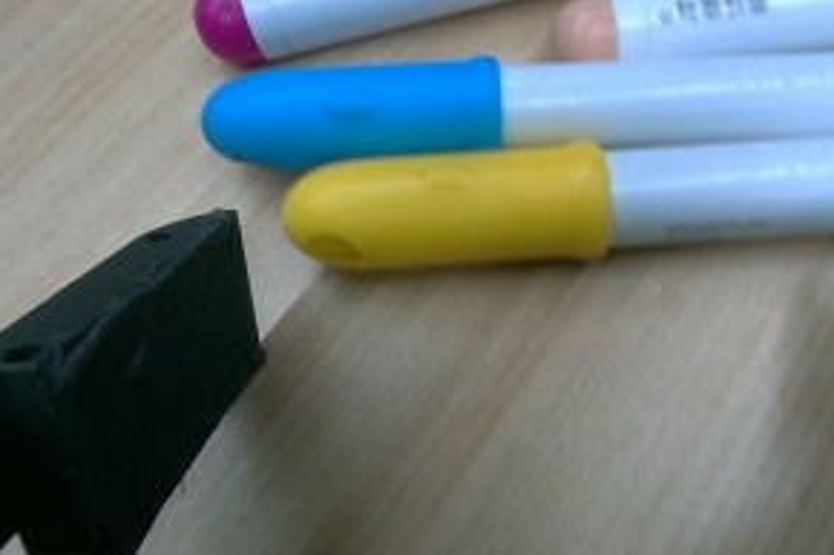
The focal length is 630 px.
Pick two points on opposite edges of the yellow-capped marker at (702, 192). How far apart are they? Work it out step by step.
Actual size ≈ 1.5 cm
Edge pixels: (700, 145), (705, 240)
Size in pixels = sqrt((705 - 700)^2 + (240 - 145)^2) = 95 px
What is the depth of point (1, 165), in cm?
10.9
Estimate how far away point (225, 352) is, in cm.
7.5
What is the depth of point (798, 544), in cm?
8.5
